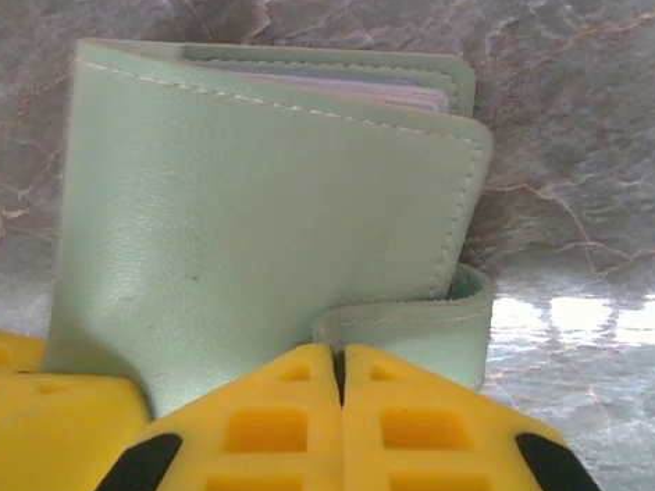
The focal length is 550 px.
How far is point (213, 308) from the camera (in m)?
0.097
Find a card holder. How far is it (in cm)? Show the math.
Pixel: (246, 207)
Opposite edges: (61, 224), (462, 241)
Apparent size = √((462 − 61)² + (241 − 224)²) = 401 px
Physical size ≈ 7.2 cm
Depth = focal length × physical size ÷ apparent size = 550 × 7.2 ÷ 401 = 9.9 cm
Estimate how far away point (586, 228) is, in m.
0.106
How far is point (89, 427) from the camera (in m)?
0.093
